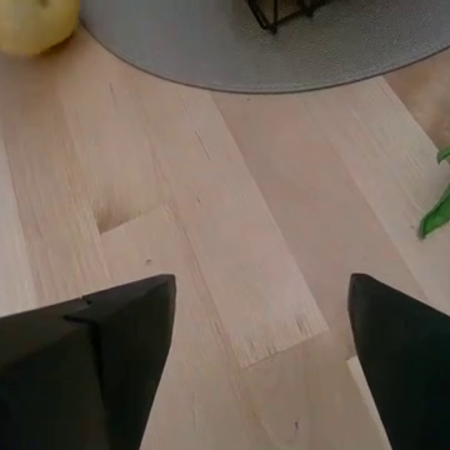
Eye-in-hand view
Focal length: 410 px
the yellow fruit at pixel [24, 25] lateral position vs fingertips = 5.5 in to the left
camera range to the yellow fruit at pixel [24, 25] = 10.4 in
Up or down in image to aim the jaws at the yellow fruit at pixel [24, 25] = Up
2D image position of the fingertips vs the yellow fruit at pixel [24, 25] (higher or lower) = Lower
